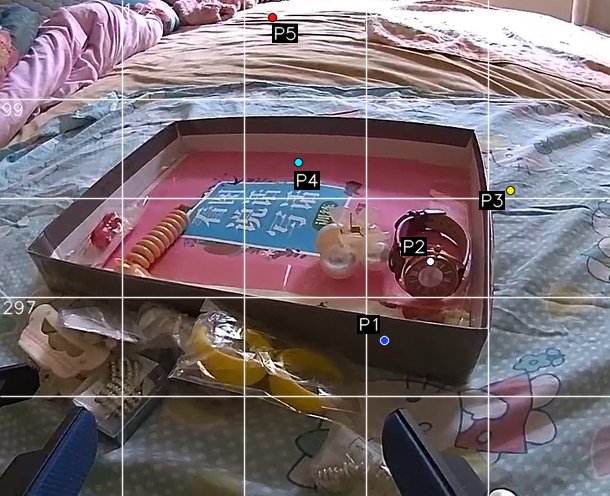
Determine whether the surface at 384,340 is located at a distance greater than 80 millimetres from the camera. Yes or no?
yes
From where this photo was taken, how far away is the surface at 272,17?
Somewhere near 1284 millimetres.
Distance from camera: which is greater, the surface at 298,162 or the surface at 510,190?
The surface at 298,162 is farther.
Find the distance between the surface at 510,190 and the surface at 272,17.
~1266 millimetres
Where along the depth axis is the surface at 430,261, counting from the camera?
Estimated at 214 millimetres.
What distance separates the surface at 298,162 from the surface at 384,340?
My estimate is 228 millimetres.
